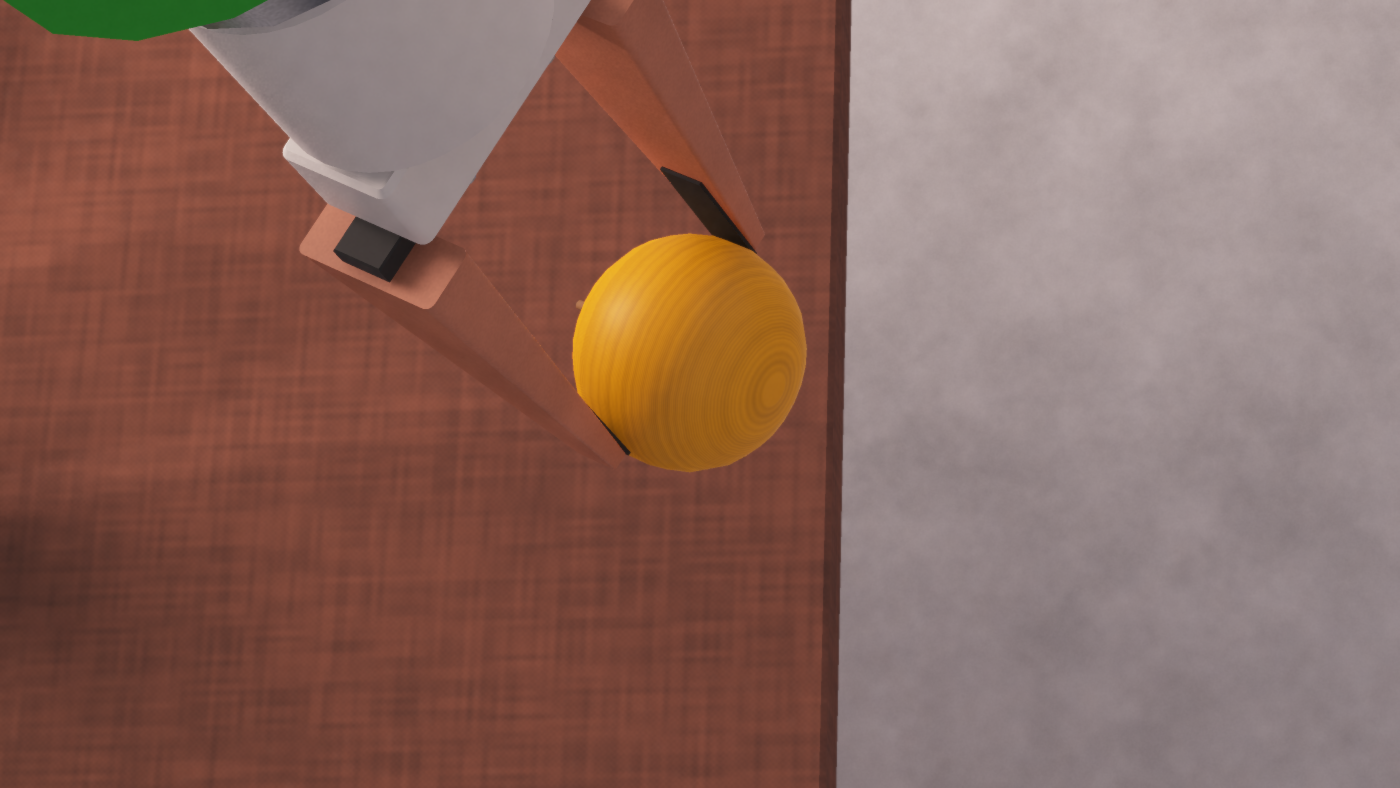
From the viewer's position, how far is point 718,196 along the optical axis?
3.184ft

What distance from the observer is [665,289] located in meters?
0.966

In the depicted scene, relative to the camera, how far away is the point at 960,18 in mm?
2265

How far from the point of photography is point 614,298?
0.972 m

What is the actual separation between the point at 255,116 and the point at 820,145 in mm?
205

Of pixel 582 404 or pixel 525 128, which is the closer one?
pixel 582 404

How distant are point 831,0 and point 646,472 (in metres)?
0.186

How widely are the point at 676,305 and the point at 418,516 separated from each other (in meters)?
0.364

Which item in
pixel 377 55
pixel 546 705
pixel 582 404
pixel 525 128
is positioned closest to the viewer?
pixel 377 55

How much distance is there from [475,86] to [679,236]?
6.00 inches

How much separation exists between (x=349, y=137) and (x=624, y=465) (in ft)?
1.544

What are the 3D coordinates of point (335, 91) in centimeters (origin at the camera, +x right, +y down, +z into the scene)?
(-7.8, -6.5, 82.8)

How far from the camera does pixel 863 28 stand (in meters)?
2.272

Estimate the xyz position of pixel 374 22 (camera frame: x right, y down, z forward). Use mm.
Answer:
(-69, -78, 813)

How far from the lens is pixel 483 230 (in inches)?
53.09

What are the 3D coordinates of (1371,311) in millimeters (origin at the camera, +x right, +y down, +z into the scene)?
(375, -46, 2154)

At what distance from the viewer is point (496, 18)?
0.837 meters

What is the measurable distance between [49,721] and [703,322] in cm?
42.6

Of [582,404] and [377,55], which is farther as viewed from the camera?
[582,404]

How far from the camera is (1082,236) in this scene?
2.199m

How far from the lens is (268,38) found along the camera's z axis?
0.811 metres

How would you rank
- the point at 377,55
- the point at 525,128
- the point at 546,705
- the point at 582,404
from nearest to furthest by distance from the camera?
the point at 377,55
the point at 582,404
the point at 546,705
the point at 525,128

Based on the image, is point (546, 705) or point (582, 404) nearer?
point (582, 404)
